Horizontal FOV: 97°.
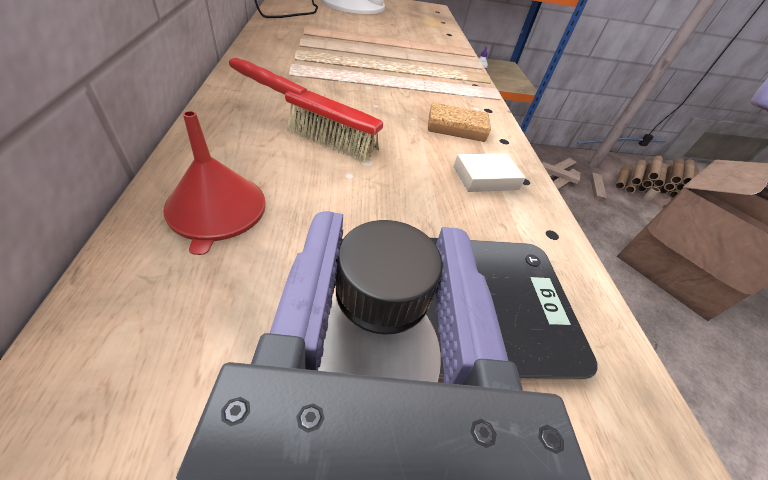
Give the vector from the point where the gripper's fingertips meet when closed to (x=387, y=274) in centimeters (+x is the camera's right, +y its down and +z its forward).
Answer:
(-0.1, 1.2, -2.1)

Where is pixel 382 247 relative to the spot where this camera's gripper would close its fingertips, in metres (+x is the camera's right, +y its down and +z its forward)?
(-0.003, 0.004, -0.013)

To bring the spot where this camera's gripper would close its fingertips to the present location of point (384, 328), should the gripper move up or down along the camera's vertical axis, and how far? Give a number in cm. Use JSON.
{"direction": "down", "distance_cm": 3.2}

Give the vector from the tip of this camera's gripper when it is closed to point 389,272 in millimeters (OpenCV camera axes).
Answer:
(0, 12, -20)

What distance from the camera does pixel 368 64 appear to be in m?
0.788

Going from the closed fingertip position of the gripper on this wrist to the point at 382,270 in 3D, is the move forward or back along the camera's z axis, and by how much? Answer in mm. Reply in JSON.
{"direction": "back", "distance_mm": 20}

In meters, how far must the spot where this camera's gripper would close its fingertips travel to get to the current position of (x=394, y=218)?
0.330

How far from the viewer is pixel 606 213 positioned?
2.025 metres

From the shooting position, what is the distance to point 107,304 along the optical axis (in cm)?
32.5

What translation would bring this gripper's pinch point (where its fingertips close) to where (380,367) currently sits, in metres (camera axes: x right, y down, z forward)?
(-0.004, 0.050, 0.000)

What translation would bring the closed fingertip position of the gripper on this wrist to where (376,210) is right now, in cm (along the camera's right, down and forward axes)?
(-1.2, -3.9, 33.5)

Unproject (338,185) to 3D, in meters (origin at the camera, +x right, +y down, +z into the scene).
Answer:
(-0.065, -0.078, 0.490)

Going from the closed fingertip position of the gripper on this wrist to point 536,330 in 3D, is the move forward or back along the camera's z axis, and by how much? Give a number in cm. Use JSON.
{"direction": "forward", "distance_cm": 21.8}

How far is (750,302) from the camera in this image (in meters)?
1.684

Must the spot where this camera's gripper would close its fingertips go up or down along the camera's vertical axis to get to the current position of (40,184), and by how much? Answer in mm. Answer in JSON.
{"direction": "up", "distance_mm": 49}

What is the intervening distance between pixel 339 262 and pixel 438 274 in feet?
0.106

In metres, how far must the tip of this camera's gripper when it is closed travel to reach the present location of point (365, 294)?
0.033

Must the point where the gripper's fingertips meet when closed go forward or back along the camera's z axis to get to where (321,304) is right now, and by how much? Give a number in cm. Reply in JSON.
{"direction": "back", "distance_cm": 3.8}

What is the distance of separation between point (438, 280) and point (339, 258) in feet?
0.108

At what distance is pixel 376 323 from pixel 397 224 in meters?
0.036
